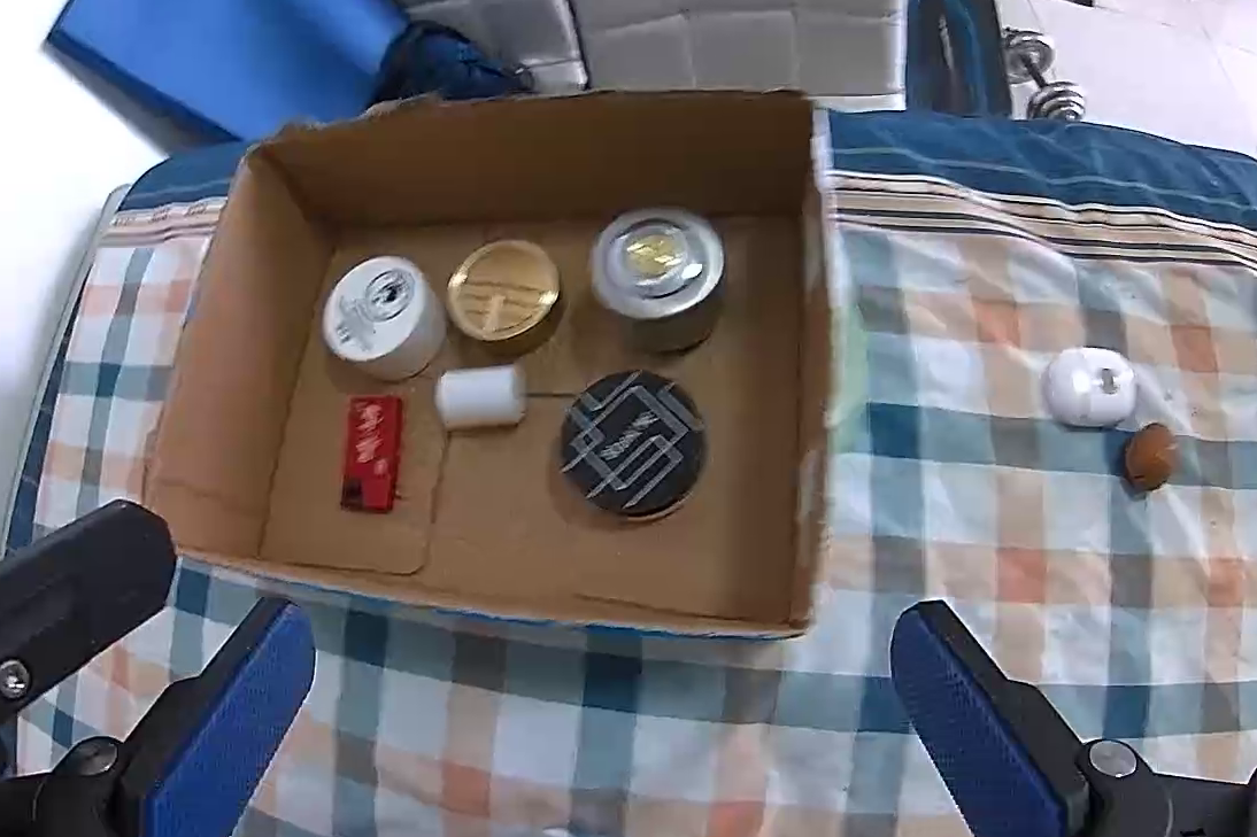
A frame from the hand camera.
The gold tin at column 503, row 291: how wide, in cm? About 7.0 centimeters
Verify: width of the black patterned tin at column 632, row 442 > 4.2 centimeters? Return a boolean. True
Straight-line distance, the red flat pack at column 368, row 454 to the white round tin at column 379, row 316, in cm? About 8.2 centimeters
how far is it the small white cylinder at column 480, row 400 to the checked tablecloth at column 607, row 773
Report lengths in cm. About 21.6 centimeters
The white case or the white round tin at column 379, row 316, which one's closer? The white case
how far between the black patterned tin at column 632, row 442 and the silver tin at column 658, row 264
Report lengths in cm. About 9.2 centimeters
